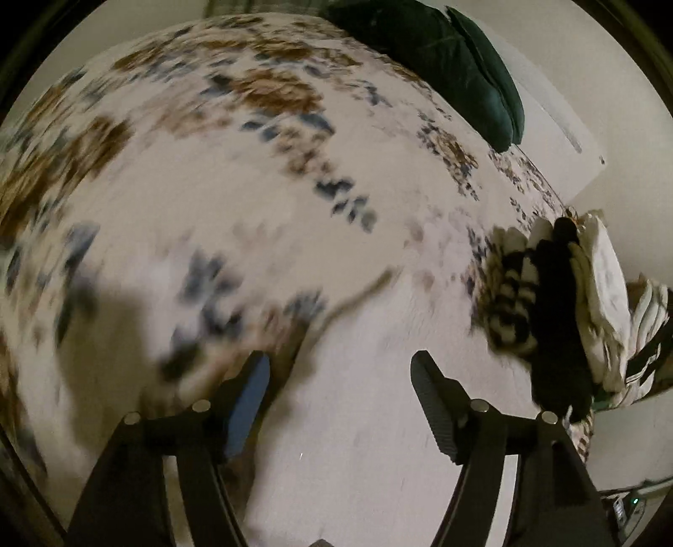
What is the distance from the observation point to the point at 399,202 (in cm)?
31.3

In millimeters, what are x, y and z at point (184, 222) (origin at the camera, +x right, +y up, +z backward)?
(-137, 58, -194)

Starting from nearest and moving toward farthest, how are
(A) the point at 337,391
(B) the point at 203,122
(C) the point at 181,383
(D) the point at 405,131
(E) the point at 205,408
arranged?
(E) the point at 205,408, (C) the point at 181,383, (A) the point at 337,391, (B) the point at 203,122, (D) the point at 405,131

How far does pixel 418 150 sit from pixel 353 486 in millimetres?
481

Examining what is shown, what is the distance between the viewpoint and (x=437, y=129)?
1.554ft

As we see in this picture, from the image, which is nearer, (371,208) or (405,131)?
(371,208)

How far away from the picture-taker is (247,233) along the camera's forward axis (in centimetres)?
21.8

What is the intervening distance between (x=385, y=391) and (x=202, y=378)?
0.153 meters

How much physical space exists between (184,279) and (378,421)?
201mm

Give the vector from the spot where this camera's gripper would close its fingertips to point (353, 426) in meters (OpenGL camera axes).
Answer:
(0.012, -0.078, -0.059)

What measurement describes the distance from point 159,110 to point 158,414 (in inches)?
13.67

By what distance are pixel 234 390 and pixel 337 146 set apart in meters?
0.320

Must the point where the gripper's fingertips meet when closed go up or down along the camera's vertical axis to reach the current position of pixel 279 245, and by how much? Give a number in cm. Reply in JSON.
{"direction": "up", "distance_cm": 7.3}

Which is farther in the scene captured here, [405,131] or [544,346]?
[405,131]

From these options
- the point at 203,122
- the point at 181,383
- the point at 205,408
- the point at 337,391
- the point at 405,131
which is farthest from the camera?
the point at 405,131

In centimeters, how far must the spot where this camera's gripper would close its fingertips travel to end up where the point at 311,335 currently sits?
8.3

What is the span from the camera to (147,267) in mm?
167

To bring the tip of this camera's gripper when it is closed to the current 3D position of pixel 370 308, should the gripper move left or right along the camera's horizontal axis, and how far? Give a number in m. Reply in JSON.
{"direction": "right", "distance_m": 0.029}

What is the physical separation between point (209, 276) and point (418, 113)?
55.1 cm

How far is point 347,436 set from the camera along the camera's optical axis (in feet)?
0.604

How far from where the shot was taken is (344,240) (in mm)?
258

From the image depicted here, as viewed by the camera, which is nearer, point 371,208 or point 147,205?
point 147,205

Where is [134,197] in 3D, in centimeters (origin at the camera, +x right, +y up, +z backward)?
(-19.5, 8.5, -17.6)

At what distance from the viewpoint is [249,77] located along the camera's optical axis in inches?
11.57

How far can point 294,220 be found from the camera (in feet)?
0.795

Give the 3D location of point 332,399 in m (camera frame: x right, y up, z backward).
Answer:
(-0.005, -0.089, -0.192)

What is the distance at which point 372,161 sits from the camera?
0.324m
